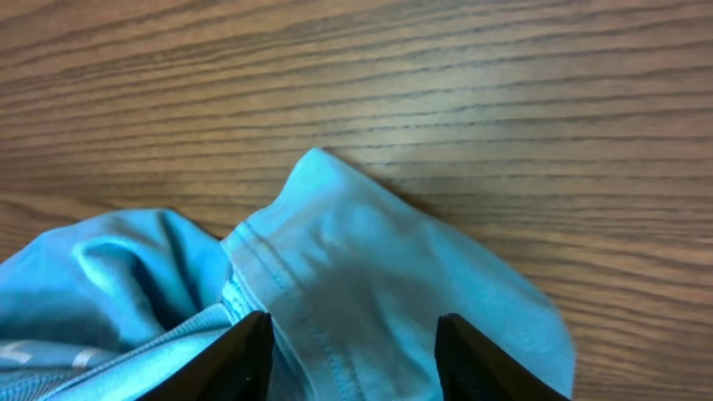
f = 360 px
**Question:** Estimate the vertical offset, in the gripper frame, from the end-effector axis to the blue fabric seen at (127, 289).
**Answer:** 4.2 centimeters down

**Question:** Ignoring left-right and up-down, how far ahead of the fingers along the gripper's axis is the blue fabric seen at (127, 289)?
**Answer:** about 6.9 centimeters

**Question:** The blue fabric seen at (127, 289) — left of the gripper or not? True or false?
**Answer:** true

